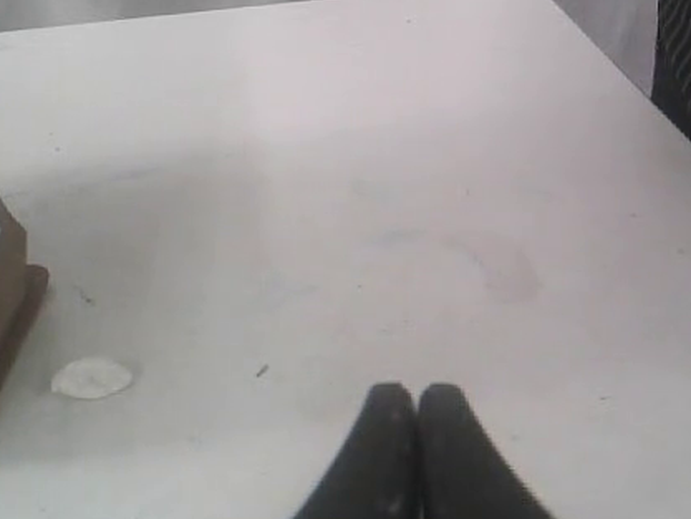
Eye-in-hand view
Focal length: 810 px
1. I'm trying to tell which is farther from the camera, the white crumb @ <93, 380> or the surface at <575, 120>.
The surface at <575, 120>
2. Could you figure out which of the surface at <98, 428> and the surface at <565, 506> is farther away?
The surface at <98, 428>
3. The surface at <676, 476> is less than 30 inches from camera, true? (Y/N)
Y
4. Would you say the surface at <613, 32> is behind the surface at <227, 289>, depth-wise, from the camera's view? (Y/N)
Y
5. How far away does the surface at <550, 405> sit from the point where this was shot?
Approx. 12.8 inches
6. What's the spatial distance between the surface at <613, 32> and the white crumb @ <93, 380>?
Approx. 26.5 inches
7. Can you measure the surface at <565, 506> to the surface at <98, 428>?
Approx. 7.3 inches
